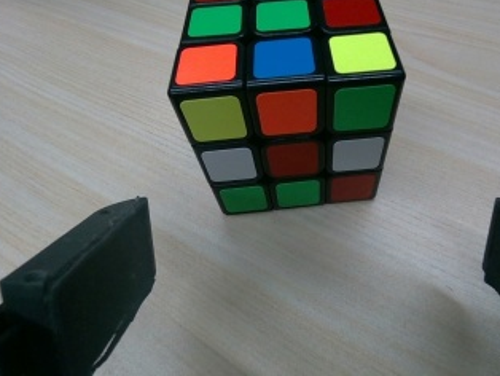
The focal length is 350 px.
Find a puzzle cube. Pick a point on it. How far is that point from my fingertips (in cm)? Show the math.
Where the fingertips would meet: pixel (314, 204), depth ≈ 11.2 cm
Puzzle cube: pixel (287, 80), depth ≈ 8.4 cm
Ahead = object depth − fingertip depth = 8.4 − 11.2 = -2.8 cm
Right of the fingertips ≈ -0.9 cm
Down from the fingertips ≈ -3.2 cm
Straight-line distance = √(ahead² + right² + down²) = √((-2.8)² + (-0.9)² + (-3.2)²) = 4.3 cm
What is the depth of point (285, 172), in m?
0.111
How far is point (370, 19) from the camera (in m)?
0.082
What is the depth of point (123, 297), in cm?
7.0
